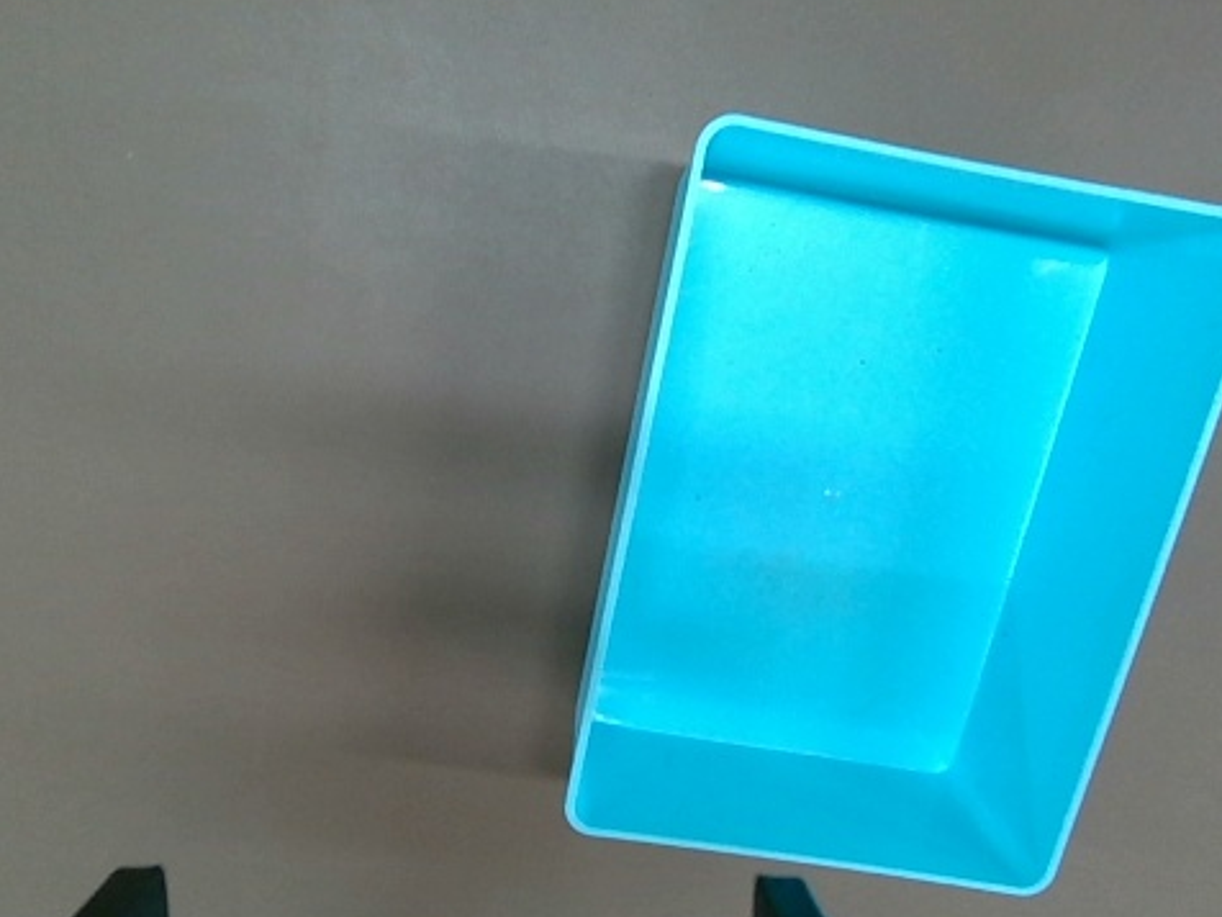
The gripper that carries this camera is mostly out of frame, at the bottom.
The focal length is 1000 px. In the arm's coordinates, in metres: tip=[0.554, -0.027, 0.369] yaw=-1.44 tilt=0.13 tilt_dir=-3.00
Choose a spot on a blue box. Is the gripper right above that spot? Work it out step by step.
Blue box: pixel (935, 378)
Going straight down, the gripper lands at: (505, 485)
Error right in the picture: about 0.220 m
Error up in the picture: about 0.053 m
Picture right, in the arm's axes = (cos(yaw), sin(yaw)) = (cos(-1.44), sin(-1.44)) = (0.130, -0.991)
Picture up, in the arm's axes = (-sin(yaw), cos(yaw)) = (0.991, 0.130)
Move = error right * picture right + error up * picture up = 0.220 * (0.130, -0.991) + 0.053 * (0.991, 0.130) = (0.081, -0.211) m
Target = tip + move = (0.554, -0.027) + (0.081, -0.211) = (0.635, -0.238) m
Distance to move = sqrt(0.081^2 + (-0.211)^2) = 0.226 m
Lined up (within 0.02 m)? 0.226 >= 0.02, so no
